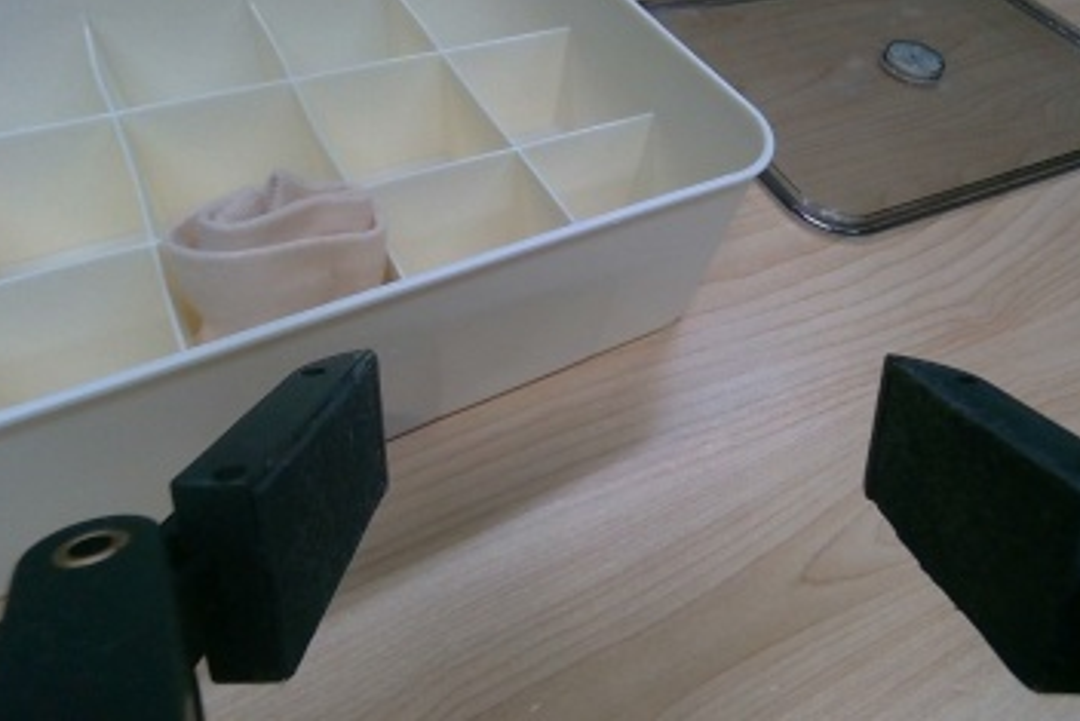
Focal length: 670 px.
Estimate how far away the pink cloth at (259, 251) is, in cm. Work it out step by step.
True span: about 5.6 cm
Edges: (170, 281), (377, 212)
Span in pixels = sqrt((377 - 170)^2 + (281 - 212)^2) = 218 px
Distance from the camera = focal length * true span / span in pixels = 670 * 5.6 / 218 = 17.2 cm
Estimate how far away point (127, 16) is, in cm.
24.9
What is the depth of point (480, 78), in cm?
27.2
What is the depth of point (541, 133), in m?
0.31
